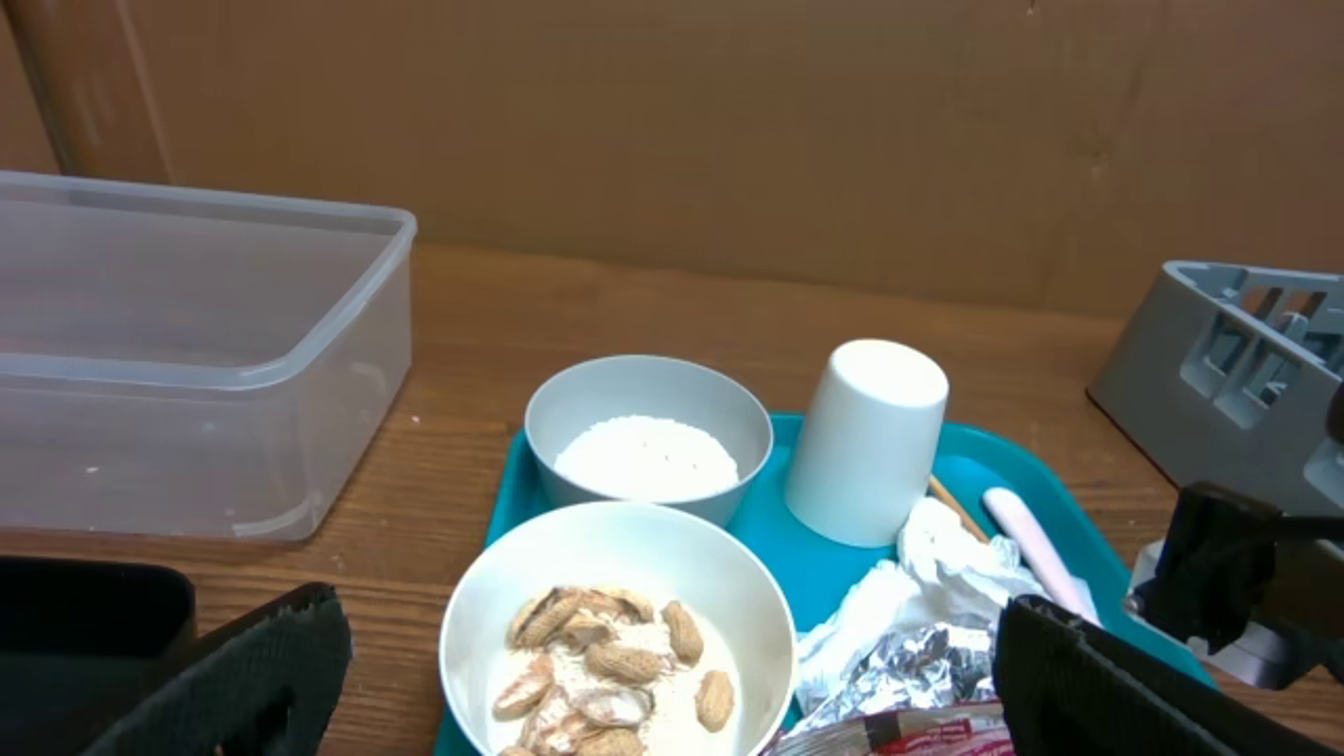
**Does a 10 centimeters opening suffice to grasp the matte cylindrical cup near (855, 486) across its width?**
yep

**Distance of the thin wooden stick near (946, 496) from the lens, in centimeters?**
35.5 centimeters

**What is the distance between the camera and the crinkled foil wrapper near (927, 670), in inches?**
9.7 inches

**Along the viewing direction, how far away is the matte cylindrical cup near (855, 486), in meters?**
0.324 meters

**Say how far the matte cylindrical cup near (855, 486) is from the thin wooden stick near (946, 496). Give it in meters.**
0.064 meters

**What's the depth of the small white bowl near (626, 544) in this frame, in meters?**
0.282 meters

